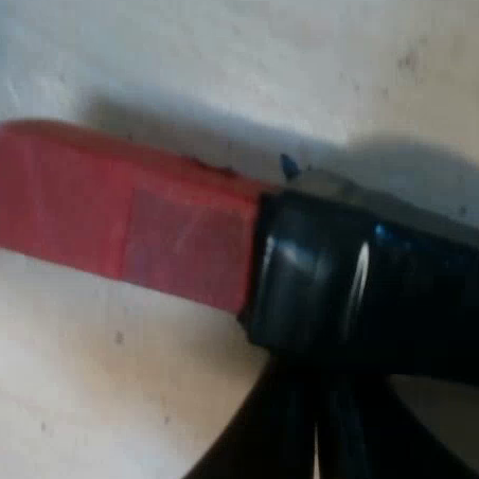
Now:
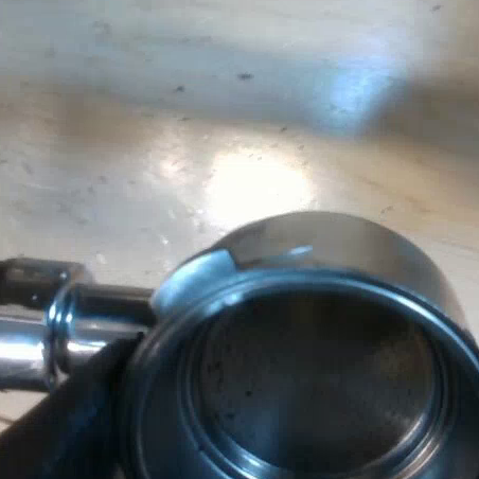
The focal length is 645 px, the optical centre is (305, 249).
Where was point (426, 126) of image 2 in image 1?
out of view
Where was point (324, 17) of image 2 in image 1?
out of view
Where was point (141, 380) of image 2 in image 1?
moved
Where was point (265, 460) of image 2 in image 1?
out of view
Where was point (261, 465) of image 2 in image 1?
out of view
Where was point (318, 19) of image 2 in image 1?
out of view
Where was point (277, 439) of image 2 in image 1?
out of view
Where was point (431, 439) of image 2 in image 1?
out of view
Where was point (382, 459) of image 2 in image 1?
out of view
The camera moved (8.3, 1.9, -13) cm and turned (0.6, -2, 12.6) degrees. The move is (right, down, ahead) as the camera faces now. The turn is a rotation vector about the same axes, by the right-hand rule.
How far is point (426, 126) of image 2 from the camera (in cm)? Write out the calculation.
In image 1: out of view, so can't triangulate
Estimated depth ≈ 21.2 cm
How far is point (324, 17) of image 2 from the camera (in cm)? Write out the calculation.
In image 1: out of view, so can't triangulate
Estimated depth ≈ 20.8 cm
